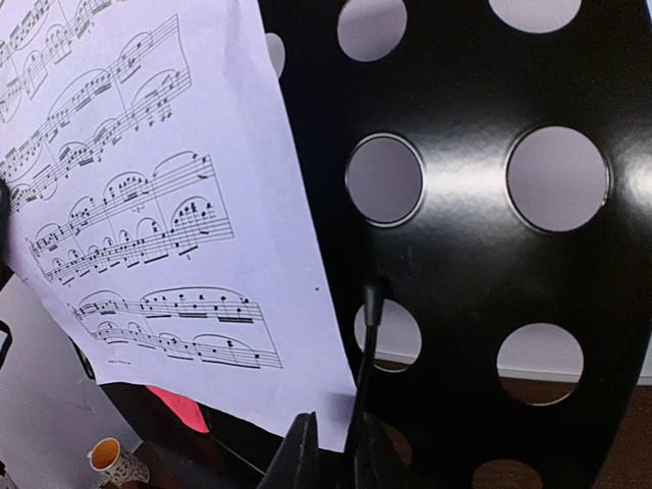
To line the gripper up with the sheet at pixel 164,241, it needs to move 2.3 inches to the left.
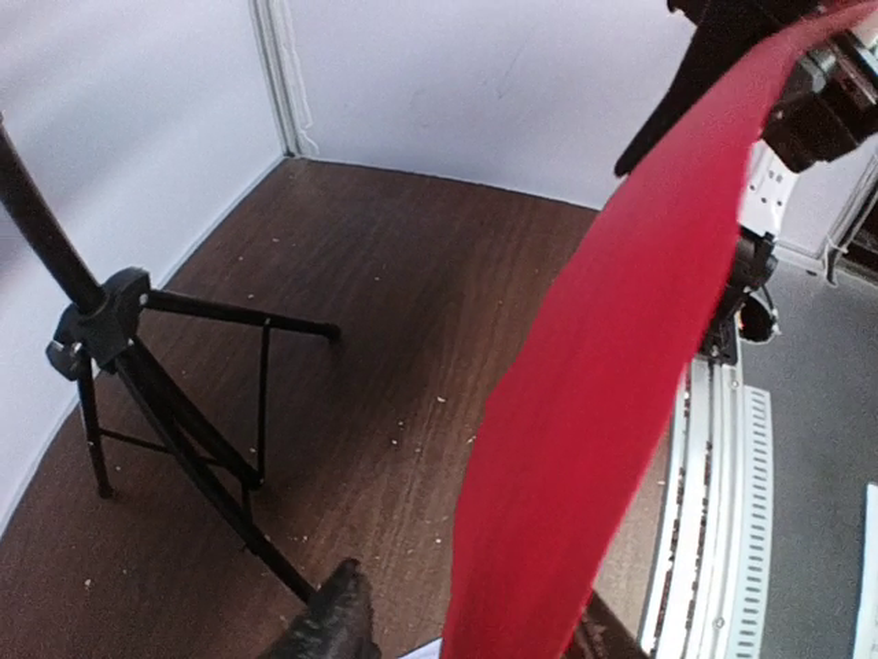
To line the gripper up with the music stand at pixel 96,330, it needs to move 7.4 inches to the left.
